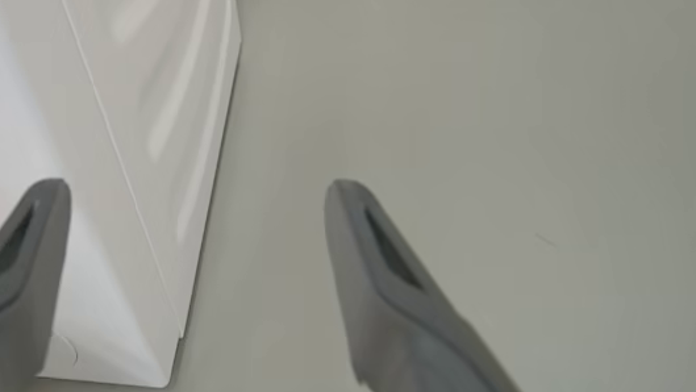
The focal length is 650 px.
closer to viewer point [649, 304] vs point [55, 98] ... Point [55, 98]
point [271, 111]/point [420, 332] closer to camera ... Point [420, 332]
distance from point [649, 304] to point [683, 354] ... 42 millimetres
point [680, 258] observed depth ... 590 millimetres
estimated 3D distance, point [429, 71] to point [680, 258] ... 310 millimetres
sensor-to-point [429, 71] distance ... 771 millimetres
direct distance point [420, 332]–point [271, 111] ... 665 millimetres
